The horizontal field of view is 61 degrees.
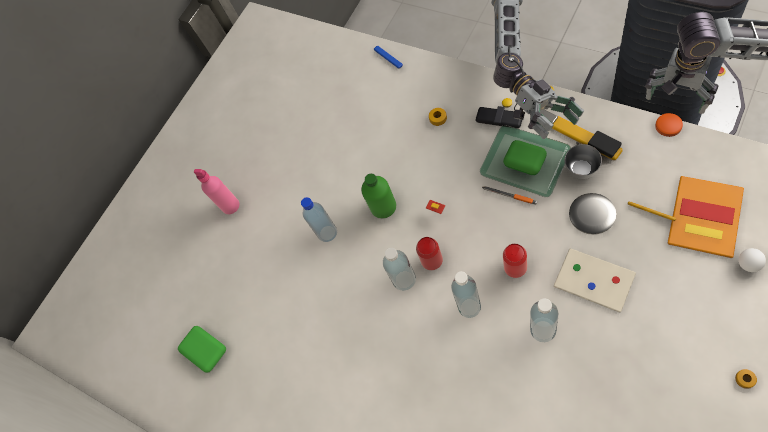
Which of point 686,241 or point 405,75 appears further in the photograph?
point 405,75

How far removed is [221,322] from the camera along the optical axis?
1.885m

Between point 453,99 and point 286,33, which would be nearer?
point 453,99

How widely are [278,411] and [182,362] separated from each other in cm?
33.3

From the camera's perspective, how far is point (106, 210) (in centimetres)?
214.2

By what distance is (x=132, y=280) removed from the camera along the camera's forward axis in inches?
79.02

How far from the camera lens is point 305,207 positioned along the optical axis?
5.743 feet

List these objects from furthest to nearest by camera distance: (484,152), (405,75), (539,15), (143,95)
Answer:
1. (539,15)
2. (143,95)
3. (405,75)
4. (484,152)

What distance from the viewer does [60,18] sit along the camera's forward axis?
75.05 inches

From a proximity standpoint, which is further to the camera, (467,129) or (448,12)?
(448,12)

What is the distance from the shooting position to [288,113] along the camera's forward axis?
7.090 feet

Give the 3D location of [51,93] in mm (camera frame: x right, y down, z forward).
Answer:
(-1006, -371, 1965)

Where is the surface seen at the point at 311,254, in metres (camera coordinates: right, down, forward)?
(-0.214, 0.114, 1.920)

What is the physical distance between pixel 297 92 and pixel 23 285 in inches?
43.10

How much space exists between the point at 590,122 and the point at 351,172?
73.1 centimetres

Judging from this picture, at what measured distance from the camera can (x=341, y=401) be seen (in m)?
1.717

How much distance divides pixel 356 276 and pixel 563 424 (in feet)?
2.215

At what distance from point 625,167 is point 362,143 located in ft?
2.578

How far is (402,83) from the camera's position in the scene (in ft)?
6.951

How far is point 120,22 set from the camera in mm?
2100

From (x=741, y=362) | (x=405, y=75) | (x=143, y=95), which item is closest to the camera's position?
(x=741, y=362)

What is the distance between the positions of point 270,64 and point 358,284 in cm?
89.7

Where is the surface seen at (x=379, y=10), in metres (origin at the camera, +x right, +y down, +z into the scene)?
(-0.023, -1.057, 3.341)
